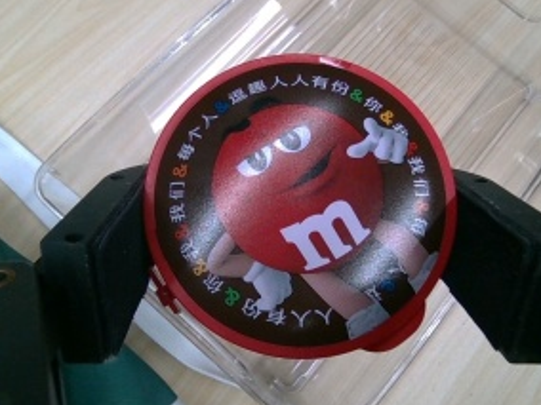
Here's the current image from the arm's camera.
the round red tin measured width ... 60 millimetres
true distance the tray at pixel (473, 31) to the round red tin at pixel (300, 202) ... 274 millimetres
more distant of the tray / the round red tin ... the tray
